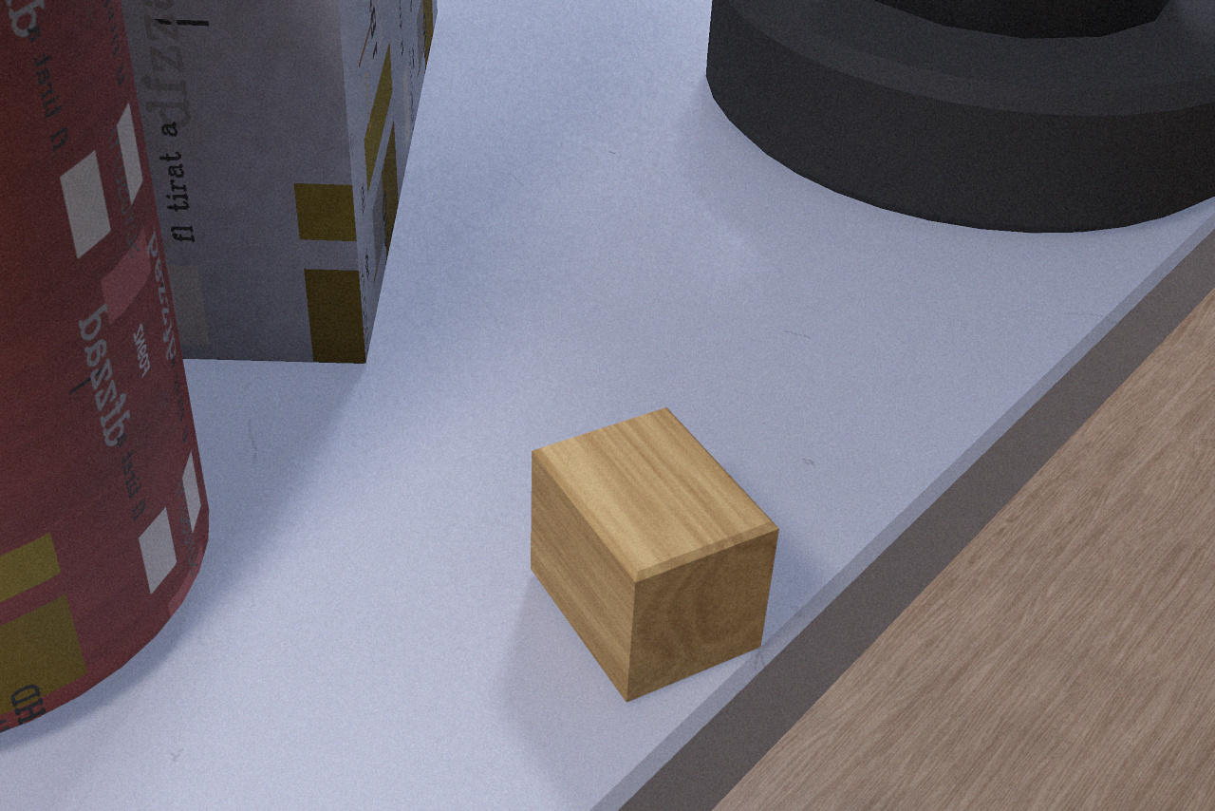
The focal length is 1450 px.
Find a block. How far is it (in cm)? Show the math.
Position in the image: (650, 551)
Edge pixels: (604, 428), (705, 670)
Apparent span = sqrt((705 - 604)^2 + (670 - 428)^2) = 262 px
Physical span: about 3.9 cm
Depth = focal length * physical span / apparent span = 1450 * 3.9 / 262 = 21.6 cm
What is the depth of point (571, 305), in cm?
29.5
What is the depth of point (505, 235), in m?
0.315
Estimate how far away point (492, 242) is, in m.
0.313
